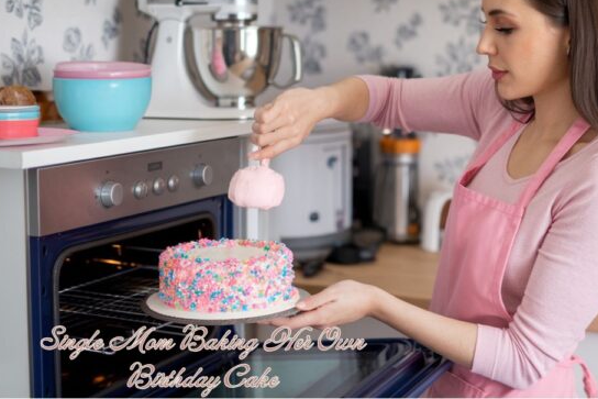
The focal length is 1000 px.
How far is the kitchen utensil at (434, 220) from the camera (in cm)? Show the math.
Opposite edges: (442, 189), (426, 251)
Real span ≈ 16.5 cm
Span in pixels = sqrt((442 - 426)^2 + (251 - 189)^2) = 64 px
Depth = focal length * real span / span in pixels = 1000 * 16.5 / 64 = 257.8 cm
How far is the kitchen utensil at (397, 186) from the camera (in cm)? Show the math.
Opposite edges: (398, 129), (396, 242)
Real span ≈ 30.2 cm
Span in pixels = sqrt((398 - 396)^2 + (242 - 129)^2) = 113 px
Depth = focal length * real span / span in pixels = 1000 * 30.2 / 113 = 267.3 cm
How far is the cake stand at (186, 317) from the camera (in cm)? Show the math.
Opposite edges: (143, 301), (306, 297)
Real span ≈ 22.2 cm
Span in pixels = sqrt((306 - 143)^2 + (301 - 297)^2) = 163 px
Depth = focal length * real span / span in pixels = 1000 * 22.2 / 163 = 136.2 cm
